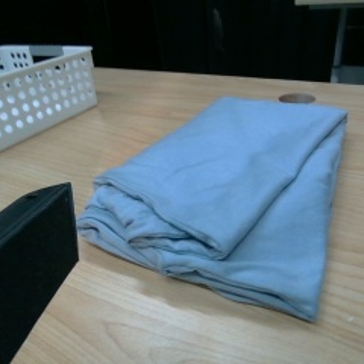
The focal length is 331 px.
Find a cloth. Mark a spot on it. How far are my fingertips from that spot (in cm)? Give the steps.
Where the fingertips would meet: at (224, 201), depth ≈ 11.2 cm
Cloth: at (234, 188), depth ≈ 22.7 cm
Forward = object depth − fingertip depth = 22.7 − 11.2 = 11.5 cm
Right of the fingertips ≈ 1.6 cm
Down from the fingertips ≈ -0.2 cm
Straight-line distance = √(forward² + right² + down²) = √(11.5² + 1.6² + (-0.2)²) = 11.6 cm
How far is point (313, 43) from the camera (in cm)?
167.4
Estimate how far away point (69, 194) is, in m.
0.09
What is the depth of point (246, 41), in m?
1.79
